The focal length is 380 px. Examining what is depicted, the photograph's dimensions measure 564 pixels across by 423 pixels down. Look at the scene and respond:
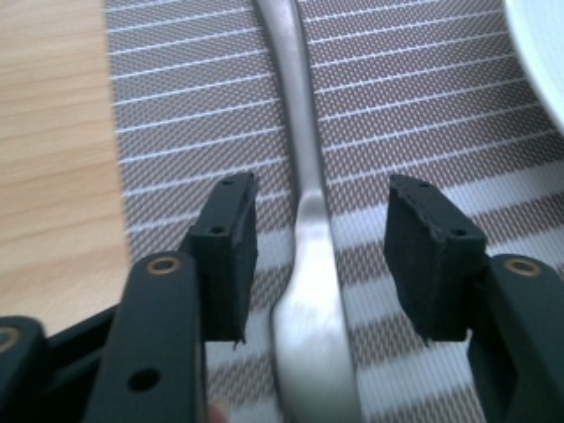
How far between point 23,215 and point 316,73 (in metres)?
0.112

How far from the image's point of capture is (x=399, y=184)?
94 mm

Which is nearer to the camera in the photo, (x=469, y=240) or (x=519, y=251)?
(x=469, y=240)

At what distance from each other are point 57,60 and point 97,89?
0.023 m

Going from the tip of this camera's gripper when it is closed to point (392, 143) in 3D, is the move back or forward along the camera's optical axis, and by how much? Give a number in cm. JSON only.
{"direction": "forward", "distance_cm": 2.5}

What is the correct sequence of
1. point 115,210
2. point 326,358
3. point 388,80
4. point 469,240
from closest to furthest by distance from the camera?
point 469,240 < point 326,358 < point 115,210 < point 388,80

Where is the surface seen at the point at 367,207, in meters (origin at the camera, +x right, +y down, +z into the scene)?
(0.028, -0.001, 0.123)

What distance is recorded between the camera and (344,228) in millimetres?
120

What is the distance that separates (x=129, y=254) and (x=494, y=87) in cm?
14.4

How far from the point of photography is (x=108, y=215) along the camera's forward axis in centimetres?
12.3

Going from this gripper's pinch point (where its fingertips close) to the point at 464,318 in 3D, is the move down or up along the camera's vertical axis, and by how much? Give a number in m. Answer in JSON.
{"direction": "down", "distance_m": 0.026}

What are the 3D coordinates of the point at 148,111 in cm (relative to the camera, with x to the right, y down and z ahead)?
(-4.8, -3.6, 13.9)

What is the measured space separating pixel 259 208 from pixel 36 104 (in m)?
0.092

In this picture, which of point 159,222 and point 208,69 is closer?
point 159,222

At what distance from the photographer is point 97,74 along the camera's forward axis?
147 millimetres

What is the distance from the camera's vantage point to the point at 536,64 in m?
0.100

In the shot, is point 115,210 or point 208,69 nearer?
point 115,210

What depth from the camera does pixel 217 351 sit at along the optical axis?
0.345 ft

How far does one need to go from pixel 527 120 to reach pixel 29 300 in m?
0.175

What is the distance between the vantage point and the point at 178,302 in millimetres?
63

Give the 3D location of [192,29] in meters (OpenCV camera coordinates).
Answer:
(-0.036, -0.074, 0.157)

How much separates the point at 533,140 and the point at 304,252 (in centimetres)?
9.4

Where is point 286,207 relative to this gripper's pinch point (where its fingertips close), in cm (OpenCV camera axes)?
(-0.8, 0.3, 1.6)

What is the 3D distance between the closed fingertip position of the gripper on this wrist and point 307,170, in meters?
0.021

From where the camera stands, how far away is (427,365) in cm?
10.3

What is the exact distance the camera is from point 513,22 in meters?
0.107

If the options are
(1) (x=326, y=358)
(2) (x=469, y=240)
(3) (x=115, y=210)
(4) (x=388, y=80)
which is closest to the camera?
(2) (x=469, y=240)
